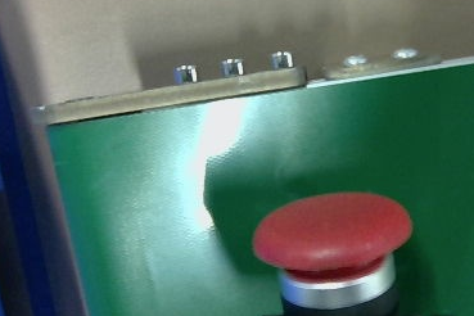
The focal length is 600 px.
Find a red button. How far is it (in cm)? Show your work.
Pixel: (338, 231)
Edges: (254, 233), (410, 233)
Span in pixels = 410 - 254 = 156 px
Real span ≈ 4.0 cm
Distance from the camera = focal length · real span / span in pixels = 600 · 4.0 / 156 = 15.4 cm
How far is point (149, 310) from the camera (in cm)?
18.2
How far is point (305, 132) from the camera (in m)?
0.17
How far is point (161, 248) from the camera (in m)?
0.18
